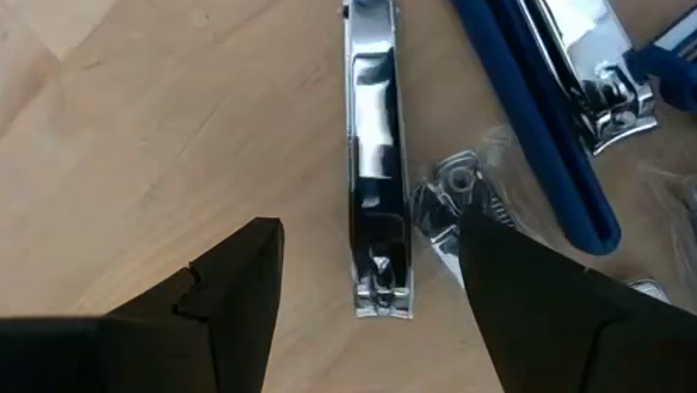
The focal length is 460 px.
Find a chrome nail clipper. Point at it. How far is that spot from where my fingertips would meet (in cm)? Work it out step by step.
Where the fingertips would meet: pixel (369, 225), depth ≈ 11.0 cm
Chrome nail clipper: pixel (375, 142), depth ≈ 10.4 cm
Ahead = object depth − fingertip depth = 10.4 − 11.0 = -0.6 cm
Right of the fingertips ≈ 0.1 cm
Down from the fingertips ≈ -2.0 cm
Distance = √(ahead² + right² + down²) = √((-0.6)² + 0.1² + (-2.0)²) = 2.1 cm
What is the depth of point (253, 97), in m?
0.113
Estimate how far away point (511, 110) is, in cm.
10.2
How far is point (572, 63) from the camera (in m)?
0.096
